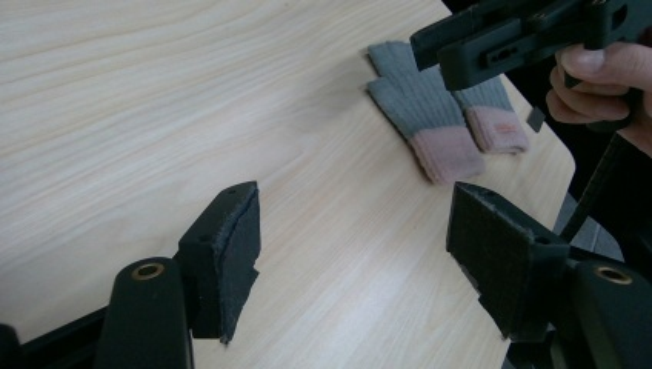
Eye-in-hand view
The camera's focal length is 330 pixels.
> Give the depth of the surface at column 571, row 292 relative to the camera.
roughly 6.4 centimeters
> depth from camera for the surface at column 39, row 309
roughly 15.5 centimeters
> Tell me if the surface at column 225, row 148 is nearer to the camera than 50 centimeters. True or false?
true
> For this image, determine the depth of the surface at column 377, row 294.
roughly 23.6 centimeters
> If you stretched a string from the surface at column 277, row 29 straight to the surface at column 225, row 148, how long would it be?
roughly 13.0 centimeters
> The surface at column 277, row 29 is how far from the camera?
roughly 29.1 centimeters
